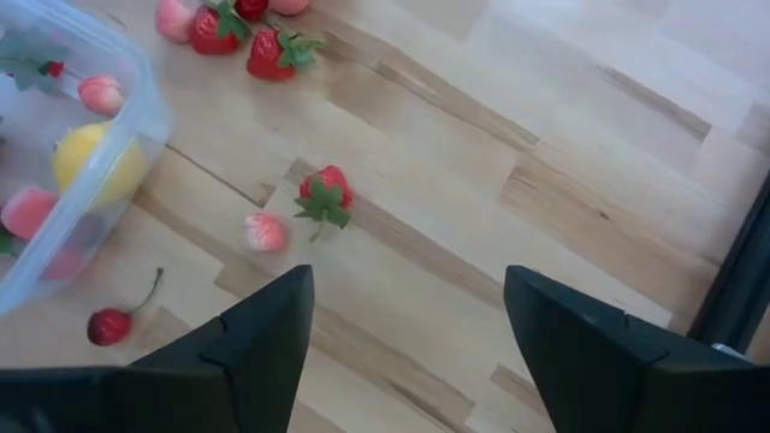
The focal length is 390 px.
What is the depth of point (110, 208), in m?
0.251
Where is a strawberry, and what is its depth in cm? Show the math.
Pixel: (325, 200)
Endpoints: (309, 175), (333, 222)
Size in the image = √((333 − 309)² + (222 − 175)²) = 53 px
Real size ≈ 3.2 cm
Distance from the camera = focal length × real size / size in the image = 390 × 3.2 / 53 = 23.5 cm
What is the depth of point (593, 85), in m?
0.276
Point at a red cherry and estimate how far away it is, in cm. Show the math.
Pixel: (111, 320)
Endpoints: (110, 308), (110, 344)
Size in the image = 344 − 308 = 36 px
Real size ≈ 2.1 cm
Distance from the camera = focal length × real size / size in the image = 390 × 2.1 / 36 = 22.8 cm
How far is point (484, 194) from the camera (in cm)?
26.5
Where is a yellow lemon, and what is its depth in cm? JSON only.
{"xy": [81, 142], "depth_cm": 22.5}
